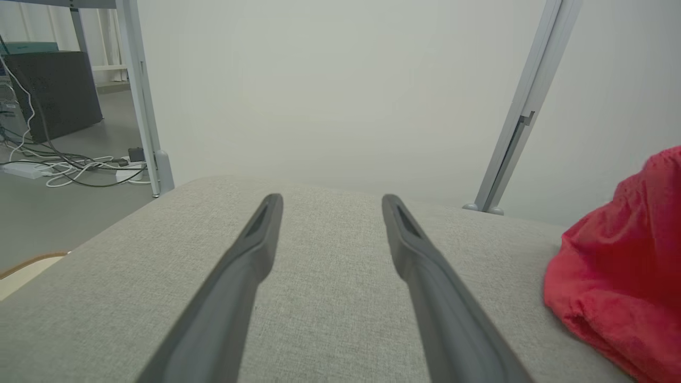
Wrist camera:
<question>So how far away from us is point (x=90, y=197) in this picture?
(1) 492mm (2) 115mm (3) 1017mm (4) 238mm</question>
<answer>(3) 1017mm</answer>
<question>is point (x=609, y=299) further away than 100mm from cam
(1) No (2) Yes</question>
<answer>(2) Yes</answer>
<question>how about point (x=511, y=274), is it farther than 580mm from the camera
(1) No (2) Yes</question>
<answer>(1) No</answer>
